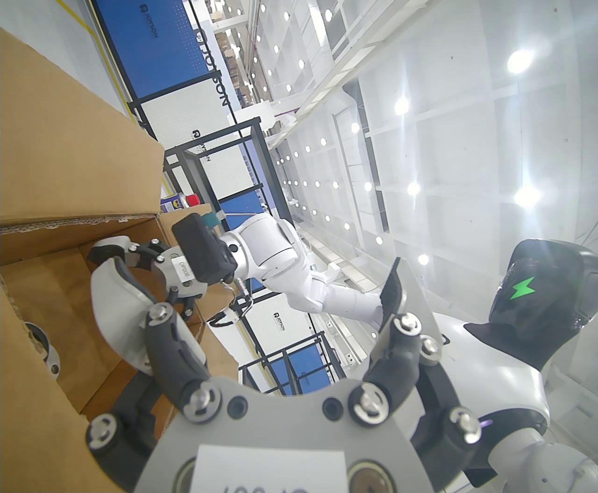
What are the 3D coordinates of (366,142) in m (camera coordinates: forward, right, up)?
(6.114, 2.254, 2.991)

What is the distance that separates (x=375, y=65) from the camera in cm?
507.9

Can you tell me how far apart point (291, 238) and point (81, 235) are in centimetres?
30.2

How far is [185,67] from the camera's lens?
241.2cm

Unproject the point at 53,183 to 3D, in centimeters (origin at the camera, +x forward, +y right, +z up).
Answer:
(16.4, -18.3, 5.3)

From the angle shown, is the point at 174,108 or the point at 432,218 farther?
the point at 432,218

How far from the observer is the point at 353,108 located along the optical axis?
19.973 feet

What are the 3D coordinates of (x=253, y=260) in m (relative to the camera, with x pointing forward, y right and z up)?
(0.340, -0.048, -0.015)

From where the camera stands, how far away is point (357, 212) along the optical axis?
710.9 cm

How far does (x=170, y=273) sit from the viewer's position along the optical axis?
0.275 meters

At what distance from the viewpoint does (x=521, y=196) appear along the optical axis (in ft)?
11.484

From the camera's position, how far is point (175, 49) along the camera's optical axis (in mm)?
2332

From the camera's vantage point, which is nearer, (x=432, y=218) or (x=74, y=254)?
(x=74, y=254)

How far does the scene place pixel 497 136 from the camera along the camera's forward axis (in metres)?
3.518

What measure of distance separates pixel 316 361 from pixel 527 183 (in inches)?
176.14

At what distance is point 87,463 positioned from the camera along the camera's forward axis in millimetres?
120

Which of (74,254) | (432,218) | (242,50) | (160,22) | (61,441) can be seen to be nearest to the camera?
(61,441)

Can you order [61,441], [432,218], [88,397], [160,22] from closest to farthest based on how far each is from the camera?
1. [61,441]
2. [88,397]
3. [160,22]
4. [432,218]

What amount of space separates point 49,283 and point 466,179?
569.6 centimetres

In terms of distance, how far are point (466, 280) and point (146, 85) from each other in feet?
21.428

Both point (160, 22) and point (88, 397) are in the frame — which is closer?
point (88, 397)

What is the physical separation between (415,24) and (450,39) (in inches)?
34.61

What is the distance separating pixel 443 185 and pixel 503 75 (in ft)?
6.857
